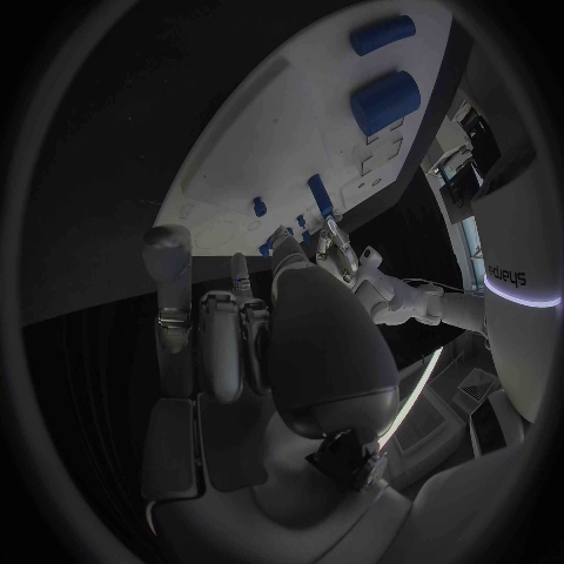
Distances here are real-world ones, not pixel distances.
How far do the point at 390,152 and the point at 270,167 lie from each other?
6.89 inches

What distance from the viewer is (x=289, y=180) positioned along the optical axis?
0.158 m

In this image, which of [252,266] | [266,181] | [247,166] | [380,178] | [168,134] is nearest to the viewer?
[168,134]

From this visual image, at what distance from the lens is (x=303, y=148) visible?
123 millimetres

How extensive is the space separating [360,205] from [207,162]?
0.432 m

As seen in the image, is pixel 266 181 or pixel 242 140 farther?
pixel 266 181

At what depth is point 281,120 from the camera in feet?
0.292

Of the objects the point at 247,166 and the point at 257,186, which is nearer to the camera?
the point at 247,166

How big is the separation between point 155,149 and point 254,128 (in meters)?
0.073

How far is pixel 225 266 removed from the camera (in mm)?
350

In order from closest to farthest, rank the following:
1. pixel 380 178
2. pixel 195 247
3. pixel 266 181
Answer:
pixel 266 181
pixel 195 247
pixel 380 178

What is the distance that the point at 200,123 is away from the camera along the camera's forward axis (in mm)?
83

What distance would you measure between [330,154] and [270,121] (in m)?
0.110

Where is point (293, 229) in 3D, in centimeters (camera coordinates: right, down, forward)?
(3.4, -9.1, 34.1)

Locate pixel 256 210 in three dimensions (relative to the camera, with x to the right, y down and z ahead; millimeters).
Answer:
(-22, -60, 161)

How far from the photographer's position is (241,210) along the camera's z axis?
16.9 centimetres

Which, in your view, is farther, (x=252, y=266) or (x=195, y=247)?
(x=252, y=266)

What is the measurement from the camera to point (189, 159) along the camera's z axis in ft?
0.315

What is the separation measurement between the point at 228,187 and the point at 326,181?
0.429 ft

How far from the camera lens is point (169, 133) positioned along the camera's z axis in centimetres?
7.5

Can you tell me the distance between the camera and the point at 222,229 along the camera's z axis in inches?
8.22

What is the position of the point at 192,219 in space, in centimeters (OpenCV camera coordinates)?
(-9.6, -5.6, 15.7)

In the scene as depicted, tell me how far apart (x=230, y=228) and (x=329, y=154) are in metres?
0.155
